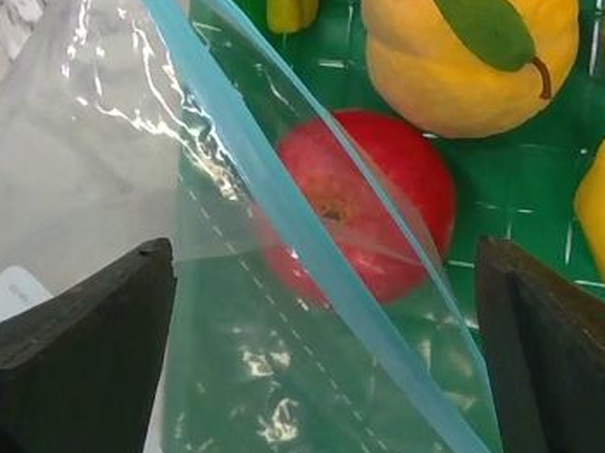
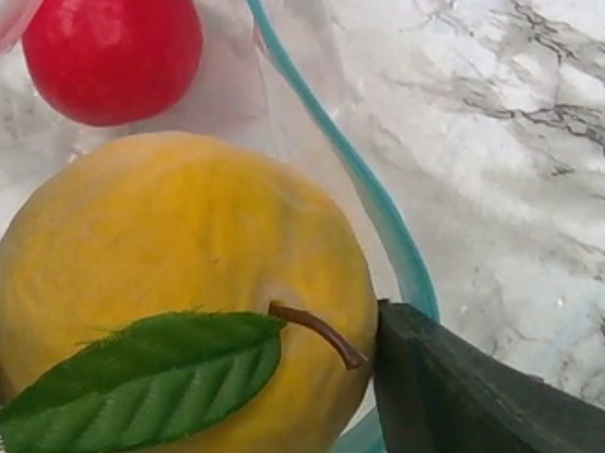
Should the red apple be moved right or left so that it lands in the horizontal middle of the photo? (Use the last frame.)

Right.

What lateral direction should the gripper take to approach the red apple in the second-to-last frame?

Right.

